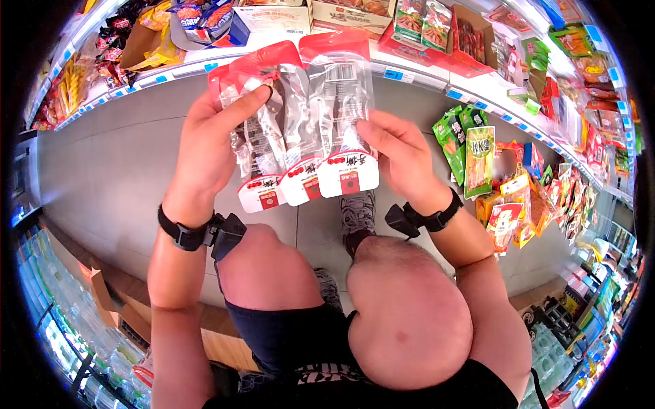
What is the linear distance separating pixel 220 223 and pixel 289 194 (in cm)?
9.5

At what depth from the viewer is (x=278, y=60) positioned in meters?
0.164

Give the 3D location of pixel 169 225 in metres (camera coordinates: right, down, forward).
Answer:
(-0.186, 0.029, 0.185)

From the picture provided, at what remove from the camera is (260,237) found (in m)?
0.335

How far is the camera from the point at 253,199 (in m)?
0.243

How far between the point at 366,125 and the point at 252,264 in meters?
0.260

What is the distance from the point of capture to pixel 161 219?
0.183 m

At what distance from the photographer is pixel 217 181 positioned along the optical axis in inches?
7.70

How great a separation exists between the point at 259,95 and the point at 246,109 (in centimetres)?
2.0

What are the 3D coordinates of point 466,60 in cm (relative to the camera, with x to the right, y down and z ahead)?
(30.7, -32.0, 32.3)

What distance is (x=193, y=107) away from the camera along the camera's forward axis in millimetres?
160

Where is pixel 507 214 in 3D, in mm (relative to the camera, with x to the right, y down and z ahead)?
(668, 54, 585)

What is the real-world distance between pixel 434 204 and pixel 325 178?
0.148 metres

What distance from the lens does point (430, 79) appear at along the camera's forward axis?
44.9cm

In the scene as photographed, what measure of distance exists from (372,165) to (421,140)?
6.3 centimetres

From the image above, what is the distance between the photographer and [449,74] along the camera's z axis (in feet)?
1.428

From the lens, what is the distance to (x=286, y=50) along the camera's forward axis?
0.161 meters
